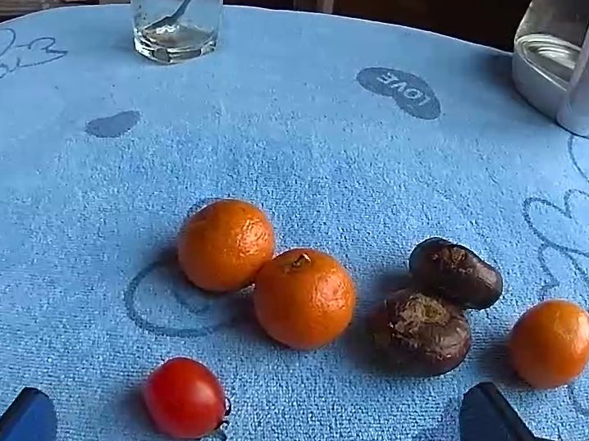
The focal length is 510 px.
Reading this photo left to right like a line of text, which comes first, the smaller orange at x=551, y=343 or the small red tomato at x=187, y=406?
The small red tomato.
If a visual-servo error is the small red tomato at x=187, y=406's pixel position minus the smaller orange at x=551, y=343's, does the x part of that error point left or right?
Left.
